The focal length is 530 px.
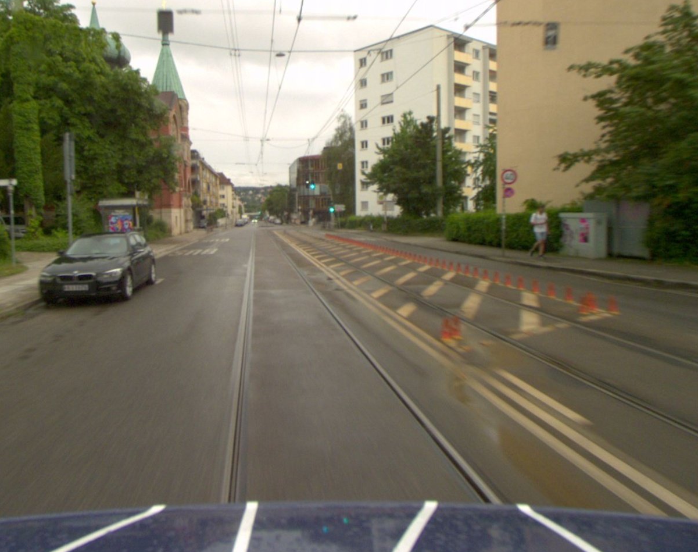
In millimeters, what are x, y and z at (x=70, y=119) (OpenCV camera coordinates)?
(-17100, -9492, 29165)

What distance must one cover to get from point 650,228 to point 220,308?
48.3ft

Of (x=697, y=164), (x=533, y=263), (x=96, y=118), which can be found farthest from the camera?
(x=96, y=118)

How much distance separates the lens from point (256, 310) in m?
9.66

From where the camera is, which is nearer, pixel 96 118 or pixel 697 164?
pixel 697 164

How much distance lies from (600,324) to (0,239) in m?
18.5

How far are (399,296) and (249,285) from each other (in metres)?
3.86

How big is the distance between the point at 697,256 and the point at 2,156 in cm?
2707

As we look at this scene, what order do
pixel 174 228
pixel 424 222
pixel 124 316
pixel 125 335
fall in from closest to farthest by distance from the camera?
1. pixel 125 335
2. pixel 124 316
3. pixel 424 222
4. pixel 174 228

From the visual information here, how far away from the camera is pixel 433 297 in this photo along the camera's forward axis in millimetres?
11414

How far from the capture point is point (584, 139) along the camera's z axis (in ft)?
82.9

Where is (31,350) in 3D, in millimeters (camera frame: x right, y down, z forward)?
(-4516, 1075, 6867)

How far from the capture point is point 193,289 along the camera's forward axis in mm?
12639

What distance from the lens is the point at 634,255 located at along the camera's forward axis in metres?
19.7

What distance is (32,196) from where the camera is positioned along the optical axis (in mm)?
23189

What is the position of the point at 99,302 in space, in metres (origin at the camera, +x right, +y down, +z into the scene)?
(-4.89, 0.53, 9.61)

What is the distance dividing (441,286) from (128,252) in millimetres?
7815

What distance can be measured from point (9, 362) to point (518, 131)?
25774 millimetres

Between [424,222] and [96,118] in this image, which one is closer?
[96,118]

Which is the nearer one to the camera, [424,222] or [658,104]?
[658,104]

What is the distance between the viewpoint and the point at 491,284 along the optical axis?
1361 cm

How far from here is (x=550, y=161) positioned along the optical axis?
2643 cm

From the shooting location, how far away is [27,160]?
2283 centimetres
